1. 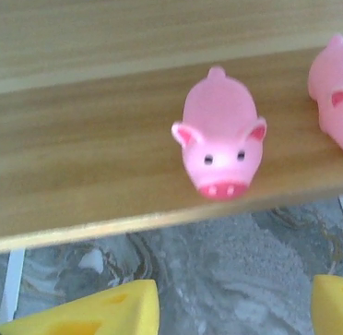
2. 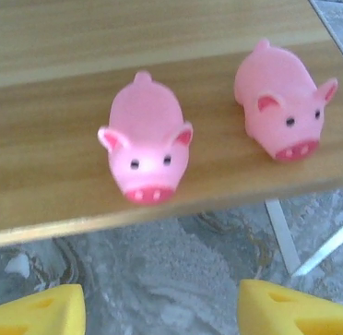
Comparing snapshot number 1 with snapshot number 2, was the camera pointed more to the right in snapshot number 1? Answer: no
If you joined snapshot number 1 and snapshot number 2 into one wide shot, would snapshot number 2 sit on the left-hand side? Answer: no
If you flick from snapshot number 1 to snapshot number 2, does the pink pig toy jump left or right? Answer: left
